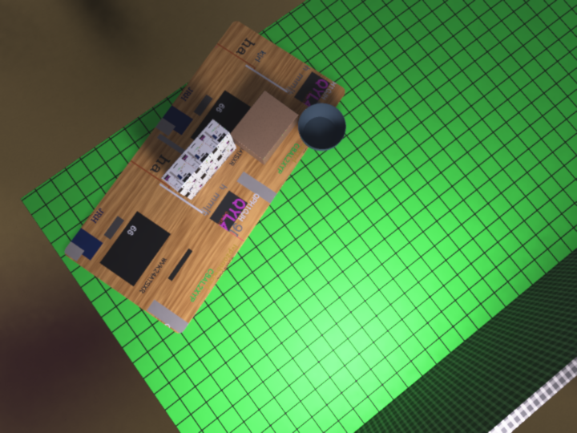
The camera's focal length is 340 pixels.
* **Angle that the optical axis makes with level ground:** 84°
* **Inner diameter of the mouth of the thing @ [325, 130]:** 106 mm
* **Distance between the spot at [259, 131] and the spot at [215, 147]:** 118 mm
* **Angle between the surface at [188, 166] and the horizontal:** 0°
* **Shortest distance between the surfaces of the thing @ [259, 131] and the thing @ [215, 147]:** 6 mm
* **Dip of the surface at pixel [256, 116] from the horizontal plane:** 0°
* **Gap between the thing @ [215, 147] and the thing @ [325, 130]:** 147 mm
